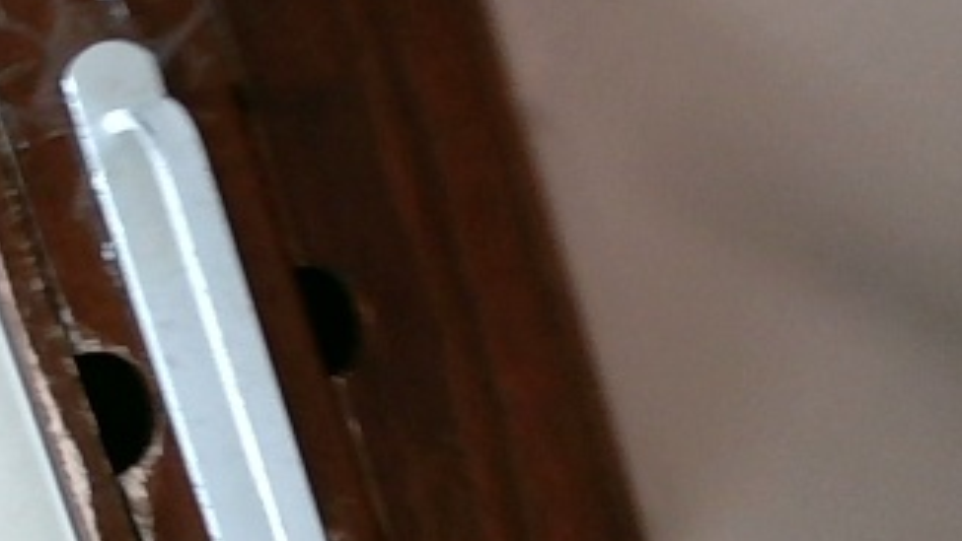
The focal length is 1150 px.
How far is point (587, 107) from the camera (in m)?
0.42
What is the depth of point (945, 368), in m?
0.34
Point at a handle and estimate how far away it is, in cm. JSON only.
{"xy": [143, 146], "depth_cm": 35.6}
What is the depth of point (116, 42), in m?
0.36
